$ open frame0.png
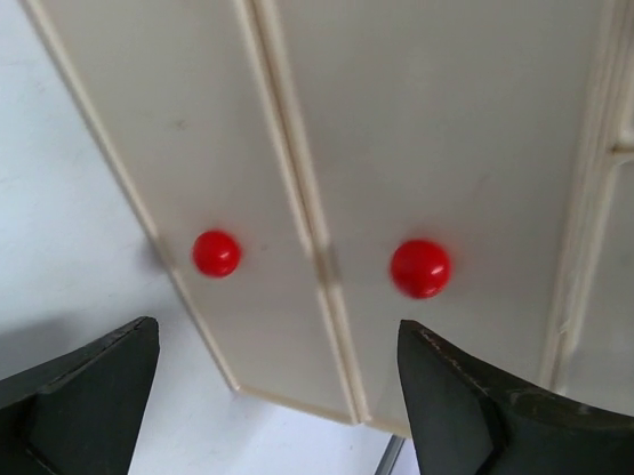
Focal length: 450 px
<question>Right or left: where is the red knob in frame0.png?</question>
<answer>right</answer>
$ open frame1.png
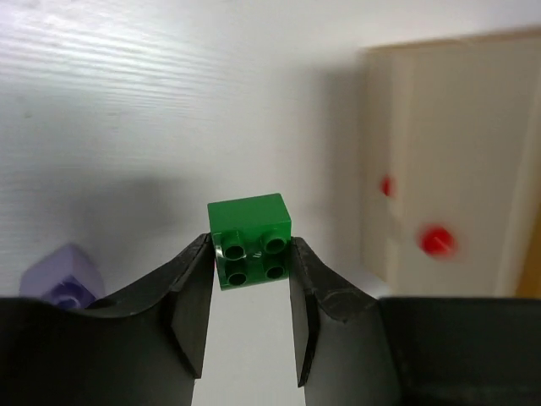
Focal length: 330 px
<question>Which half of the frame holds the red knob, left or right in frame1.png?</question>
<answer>right</answer>
